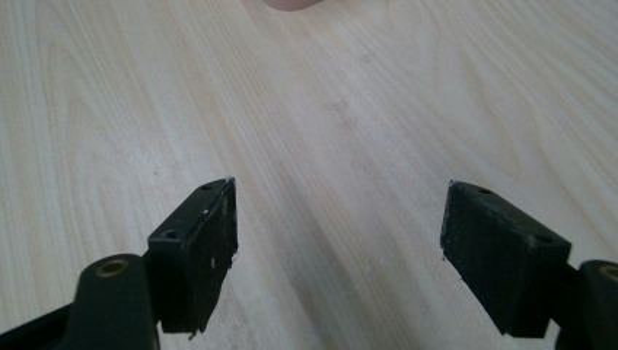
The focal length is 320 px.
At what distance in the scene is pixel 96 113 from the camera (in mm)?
163

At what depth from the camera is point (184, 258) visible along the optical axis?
0.211 ft

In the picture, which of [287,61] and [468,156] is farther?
[287,61]

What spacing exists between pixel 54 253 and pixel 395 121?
16.7 cm

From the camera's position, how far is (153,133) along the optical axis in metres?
0.16

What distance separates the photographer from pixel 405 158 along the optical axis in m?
0.14

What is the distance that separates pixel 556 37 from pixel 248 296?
0.632 feet

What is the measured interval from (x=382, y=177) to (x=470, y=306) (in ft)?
0.20

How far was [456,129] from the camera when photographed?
0.15 m

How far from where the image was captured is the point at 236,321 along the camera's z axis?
0.419 feet

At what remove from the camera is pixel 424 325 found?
0.401ft

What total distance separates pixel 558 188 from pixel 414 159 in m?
0.06

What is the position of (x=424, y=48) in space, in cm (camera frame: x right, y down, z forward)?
(5.9, -6.4, 16.0)

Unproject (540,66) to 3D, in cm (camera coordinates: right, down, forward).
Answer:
(11.3, -5.3, 15.3)

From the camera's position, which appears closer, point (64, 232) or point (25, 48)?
point (64, 232)

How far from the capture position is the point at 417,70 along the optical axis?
0.515 ft
